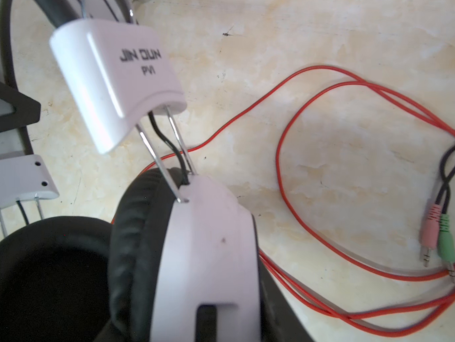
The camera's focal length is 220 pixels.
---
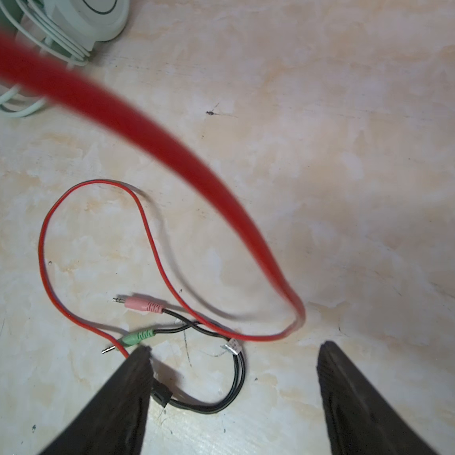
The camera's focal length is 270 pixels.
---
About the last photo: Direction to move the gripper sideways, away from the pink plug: right.
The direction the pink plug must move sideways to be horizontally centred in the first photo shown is left.
